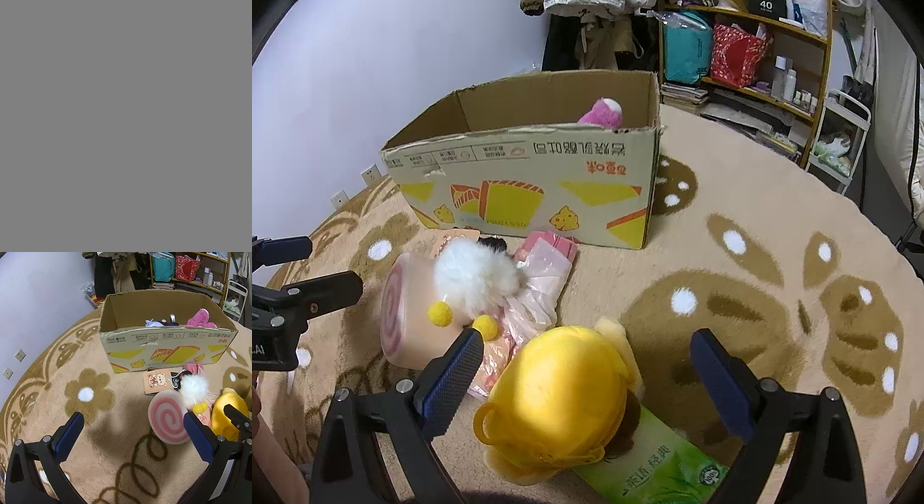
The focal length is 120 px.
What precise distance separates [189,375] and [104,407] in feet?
0.504

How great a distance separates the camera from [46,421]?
0.205 meters

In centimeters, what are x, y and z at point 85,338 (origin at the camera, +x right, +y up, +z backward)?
(-12.5, 11.9, -33.6)

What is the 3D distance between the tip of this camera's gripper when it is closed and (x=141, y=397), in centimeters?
8.4

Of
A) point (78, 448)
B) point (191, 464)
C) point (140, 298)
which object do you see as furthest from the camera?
point (140, 298)

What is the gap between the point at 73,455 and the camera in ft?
0.547

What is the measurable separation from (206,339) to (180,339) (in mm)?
50

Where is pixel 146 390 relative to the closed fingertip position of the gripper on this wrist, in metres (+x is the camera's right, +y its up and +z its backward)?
(0.026, 0.013, -0.068)

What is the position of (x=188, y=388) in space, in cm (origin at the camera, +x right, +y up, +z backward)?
(8.6, -1.4, -14.8)

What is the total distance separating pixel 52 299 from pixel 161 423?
1.181 metres

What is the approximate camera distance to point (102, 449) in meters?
0.170

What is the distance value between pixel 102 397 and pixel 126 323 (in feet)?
0.646

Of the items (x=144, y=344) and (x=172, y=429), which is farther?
(x=144, y=344)

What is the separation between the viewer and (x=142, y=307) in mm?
246

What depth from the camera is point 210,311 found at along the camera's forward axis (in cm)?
19.6

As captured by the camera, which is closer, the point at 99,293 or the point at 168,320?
the point at 168,320

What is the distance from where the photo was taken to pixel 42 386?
0.886ft

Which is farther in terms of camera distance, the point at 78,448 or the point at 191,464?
the point at 78,448

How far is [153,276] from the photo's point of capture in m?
0.765

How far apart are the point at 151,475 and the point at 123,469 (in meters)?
0.046

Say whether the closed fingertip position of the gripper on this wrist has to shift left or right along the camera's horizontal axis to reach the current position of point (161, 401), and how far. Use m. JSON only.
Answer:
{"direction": "right", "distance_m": 0.037}

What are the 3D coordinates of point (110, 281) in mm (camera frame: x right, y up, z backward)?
(-156, 870, -807)

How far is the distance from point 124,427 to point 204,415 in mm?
136

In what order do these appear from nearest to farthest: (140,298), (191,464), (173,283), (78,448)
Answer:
1. (191,464)
2. (78,448)
3. (140,298)
4. (173,283)

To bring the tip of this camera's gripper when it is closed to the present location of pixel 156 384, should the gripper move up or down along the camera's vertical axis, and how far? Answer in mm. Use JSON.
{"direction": "up", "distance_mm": 24}

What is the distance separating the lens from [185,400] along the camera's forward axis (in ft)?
0.494

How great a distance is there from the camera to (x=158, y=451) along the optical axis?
15.9 centimetres
